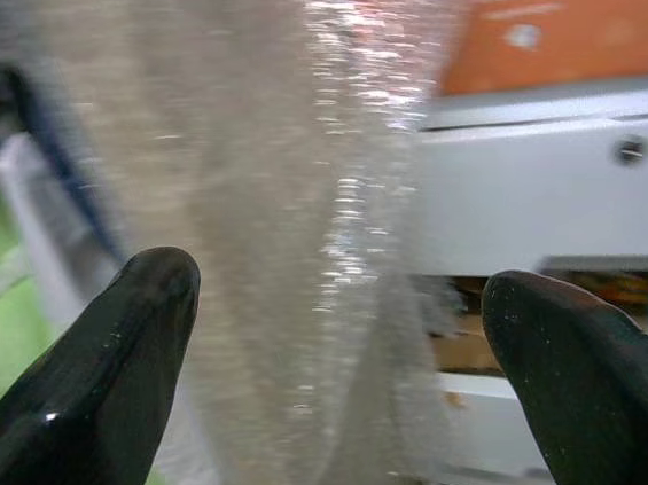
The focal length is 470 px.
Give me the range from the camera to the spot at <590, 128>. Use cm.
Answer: 35.5
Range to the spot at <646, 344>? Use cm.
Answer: 6.6
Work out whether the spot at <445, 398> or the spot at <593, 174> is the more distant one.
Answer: spot at <445, 398>
